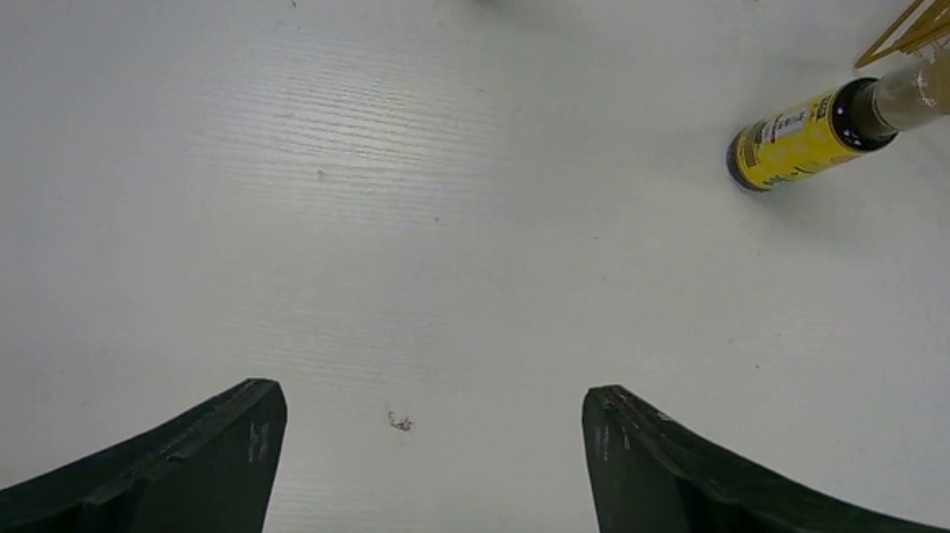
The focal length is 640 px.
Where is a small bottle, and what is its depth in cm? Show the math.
Location: (859, 116)
Edges: (839, 88), (867, 153)
Size in pixels = sqrt((867 - 839)**2 + (153 - 88)**2) = 71 px
Physical size ~ 3.4 cm
Distance from the camera = focal length * physical size / size in pixels = 640 * 3.4 / 71 = 30.6 cm
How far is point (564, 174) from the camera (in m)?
0.404
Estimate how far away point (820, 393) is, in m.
0.420
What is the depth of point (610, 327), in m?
0.408
